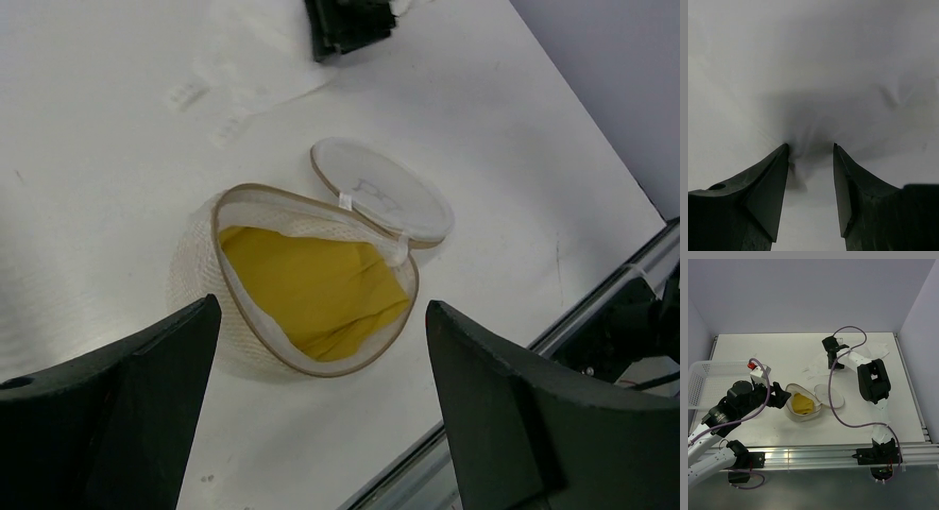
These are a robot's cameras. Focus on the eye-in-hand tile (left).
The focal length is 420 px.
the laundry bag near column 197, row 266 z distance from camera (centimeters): 26.7
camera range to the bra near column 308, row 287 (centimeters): 32.4
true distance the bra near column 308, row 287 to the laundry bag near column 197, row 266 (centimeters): 9.0
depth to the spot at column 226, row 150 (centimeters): 42.3
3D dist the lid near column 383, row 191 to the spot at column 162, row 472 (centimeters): 37.3
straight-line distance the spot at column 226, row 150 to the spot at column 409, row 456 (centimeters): 35.0
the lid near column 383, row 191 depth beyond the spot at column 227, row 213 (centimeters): 17.0
